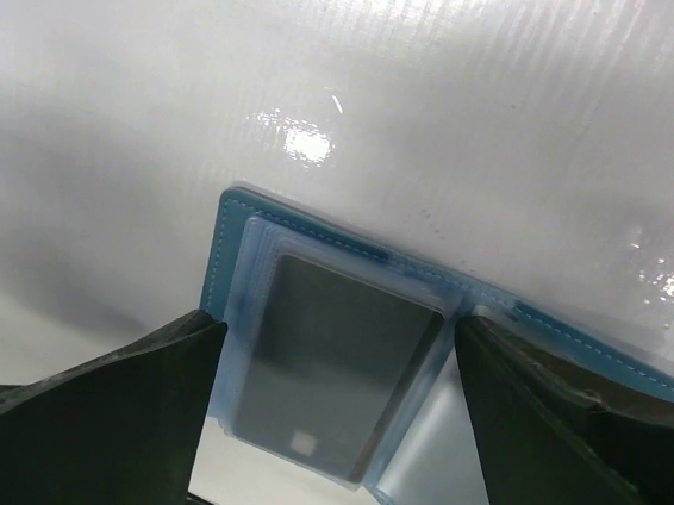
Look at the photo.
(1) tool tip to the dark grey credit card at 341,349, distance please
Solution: approximately 15 millimeters
